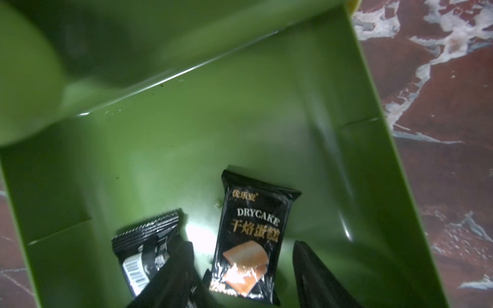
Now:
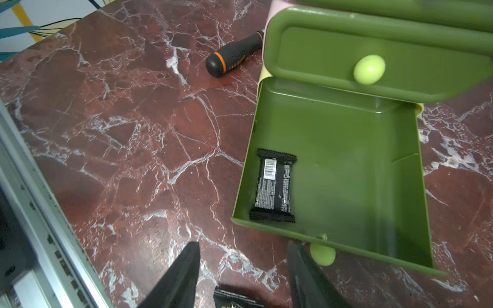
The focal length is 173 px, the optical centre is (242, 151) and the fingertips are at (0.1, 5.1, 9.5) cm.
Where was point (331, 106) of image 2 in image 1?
[199, 71]
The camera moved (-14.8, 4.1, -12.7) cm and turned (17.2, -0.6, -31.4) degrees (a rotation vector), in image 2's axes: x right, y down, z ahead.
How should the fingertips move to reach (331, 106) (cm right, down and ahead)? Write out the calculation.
Same point in image 1: (199, 71)
Lens distortion: small
Without the rotation = (199, 71) rotated by (-17.2, 0.6, 31.4) degrees = (235, 117)
Disparity in x = 235 − 331 = -96 px
Pixels from centre = 235 − 242 = -7 px
Depth = (focal length × move right − pixels from centre × move ahead) ÷ disparity = (173 × (-14.8) − (-7) × (-12.7)) ÷ (-96) = (-2560.4 − 88.9) ÷ (-96) = -2649.3 ÷ (-96) = 27.6 cm
Right of the camera ≈ 14.3 cm
Down from the camera ≈ -6.7 cm
From the fingertips = (right, down, depth) − fingertips = (14.3, -6.7, 27.6) − (0.1, 5.1, 9.5) = (14.2, -11.8, 18.1) cm
Between the fingers? no
